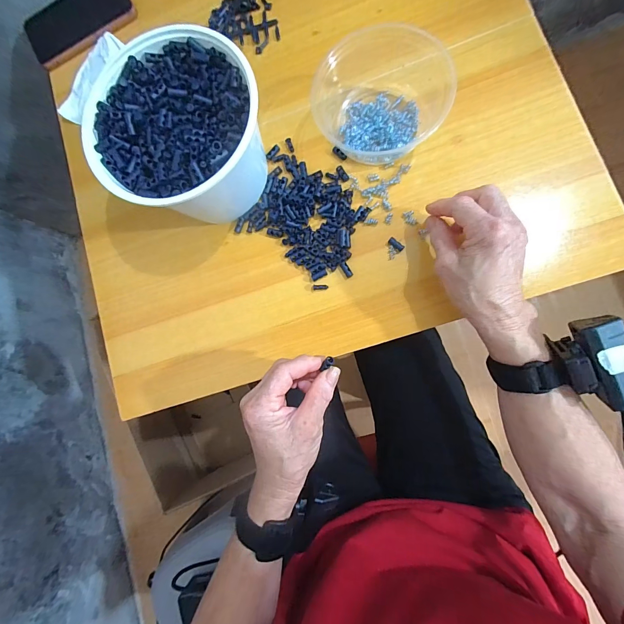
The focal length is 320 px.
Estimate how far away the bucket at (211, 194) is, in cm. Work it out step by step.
Opposite edges: (193, 24), (193, 218)
True size ≈ 20.6 cm
Apparent size = 218 − 24 = 194 px
Depth = focal length × true size / apparent size = 320 × 20.6 / 194 = 34.0 cm
